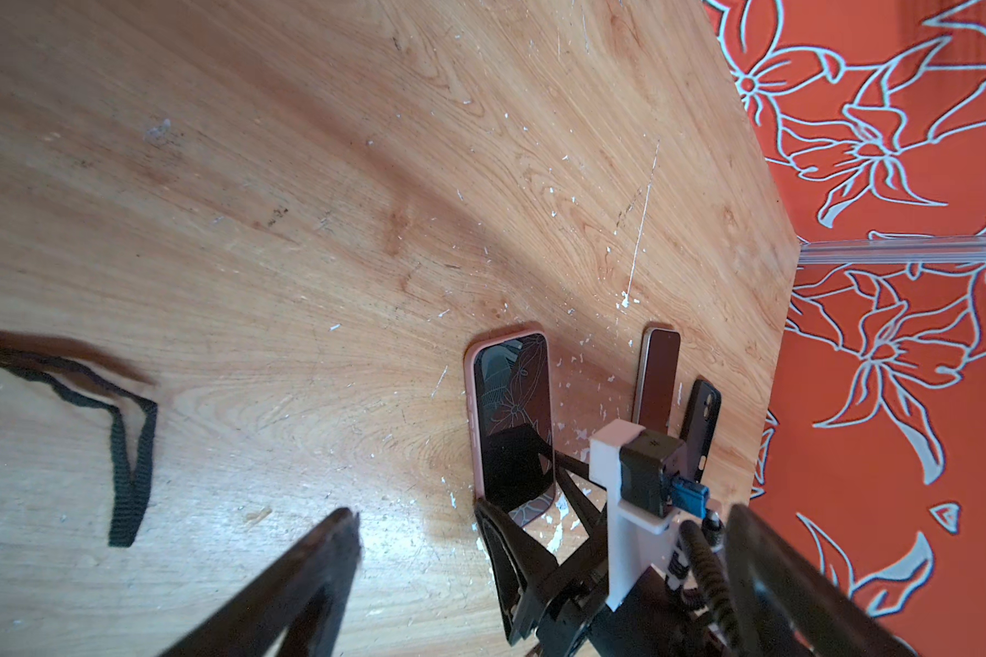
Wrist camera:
[request] Which fits the blank to make this false, farther from or closer to: 'the phone at x=512, y=419 is ___ the camera than the black strap at x=130, y=508'?
[reply] closer to
[request] Turned a quarter turn clockwise, would the phone at x=512, y=419 sit above the black strap at x=130, y=508 in the picture?
[reply] no
[request] Suppose the lens is sharp at the distance of the black strap at x=130, y=508. Is the phone at x=512, y=419 blurry from being behind the focus or in front of the focus?
[reply] behind the focus
